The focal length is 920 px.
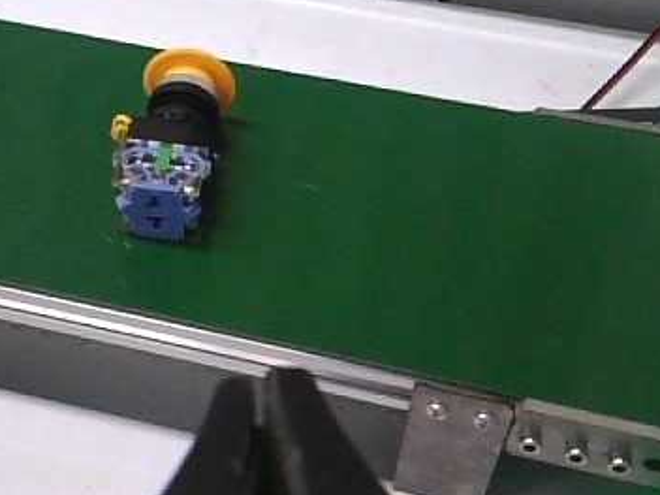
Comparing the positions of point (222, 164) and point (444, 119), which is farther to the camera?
point (444, 119)

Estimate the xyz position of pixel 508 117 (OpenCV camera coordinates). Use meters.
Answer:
(0.077, -0.057, 0.409)

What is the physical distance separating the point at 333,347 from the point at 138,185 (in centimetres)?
8.9

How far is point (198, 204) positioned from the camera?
33.3 cm

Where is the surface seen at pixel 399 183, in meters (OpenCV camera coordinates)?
(0.028, -0.026, 0.377)

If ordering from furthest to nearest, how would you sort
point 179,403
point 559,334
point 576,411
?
1. point 179,403
2. point 559,334
3. point 576,411

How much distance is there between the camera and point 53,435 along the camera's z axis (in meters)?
0.365

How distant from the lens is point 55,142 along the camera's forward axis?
37.4cm

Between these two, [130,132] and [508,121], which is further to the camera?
[508,121]

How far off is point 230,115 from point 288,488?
319 millimetres

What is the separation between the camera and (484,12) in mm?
582

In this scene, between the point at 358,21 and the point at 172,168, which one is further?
the point at 358,21

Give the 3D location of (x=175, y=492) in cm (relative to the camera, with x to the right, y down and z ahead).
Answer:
(-1.4, 2.2, 8.5)

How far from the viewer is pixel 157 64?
0.367 m

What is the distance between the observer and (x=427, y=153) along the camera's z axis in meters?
0.390

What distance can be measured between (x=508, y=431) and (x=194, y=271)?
0.122 metres

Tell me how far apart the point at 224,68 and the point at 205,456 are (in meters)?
0.301

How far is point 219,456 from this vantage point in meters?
0.091

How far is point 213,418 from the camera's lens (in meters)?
0.100

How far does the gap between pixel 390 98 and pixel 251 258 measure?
0.369ft

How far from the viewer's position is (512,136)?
0.402 metres

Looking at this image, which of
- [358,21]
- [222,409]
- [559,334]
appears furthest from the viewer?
[358,21]
